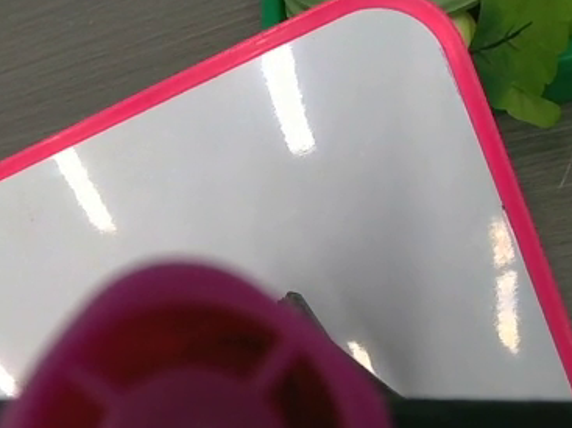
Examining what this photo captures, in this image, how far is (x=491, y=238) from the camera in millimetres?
181

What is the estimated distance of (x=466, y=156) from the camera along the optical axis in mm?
177

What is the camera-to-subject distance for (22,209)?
20.0 centimetres

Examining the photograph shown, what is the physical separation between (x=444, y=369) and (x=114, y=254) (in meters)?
0.111

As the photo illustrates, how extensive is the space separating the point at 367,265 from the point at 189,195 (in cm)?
5.9

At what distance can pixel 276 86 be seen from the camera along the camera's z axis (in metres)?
0.180

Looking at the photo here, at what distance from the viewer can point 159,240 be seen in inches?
7.66

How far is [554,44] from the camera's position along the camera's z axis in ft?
0.735

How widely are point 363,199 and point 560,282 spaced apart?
0.546 feet

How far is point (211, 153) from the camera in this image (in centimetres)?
18.7

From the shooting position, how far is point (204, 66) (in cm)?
18.3

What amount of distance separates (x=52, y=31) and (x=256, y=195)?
38.6 centimetres

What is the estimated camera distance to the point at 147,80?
1.447ft

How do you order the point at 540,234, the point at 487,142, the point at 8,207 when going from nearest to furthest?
the point at 487,142 < the point at 8,207 < the point at 540,234

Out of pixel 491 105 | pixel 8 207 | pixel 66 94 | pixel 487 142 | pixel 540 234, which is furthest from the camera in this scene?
pixel 66 94

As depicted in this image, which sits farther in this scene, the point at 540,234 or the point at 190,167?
the point at 540,234

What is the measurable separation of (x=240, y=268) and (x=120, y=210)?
0.043 metres

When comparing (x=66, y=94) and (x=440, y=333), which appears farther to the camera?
(x=66, y=94)

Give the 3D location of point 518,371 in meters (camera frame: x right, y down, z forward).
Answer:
(0.071, 0.048, 0.187)

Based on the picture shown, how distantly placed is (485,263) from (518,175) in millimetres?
162

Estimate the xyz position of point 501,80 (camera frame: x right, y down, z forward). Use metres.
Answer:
(0.094, -0.058, 0.271)

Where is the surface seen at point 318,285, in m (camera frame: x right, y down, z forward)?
(0.010, 0.022, 0.190)

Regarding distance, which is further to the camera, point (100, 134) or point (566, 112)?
point (566, 112)
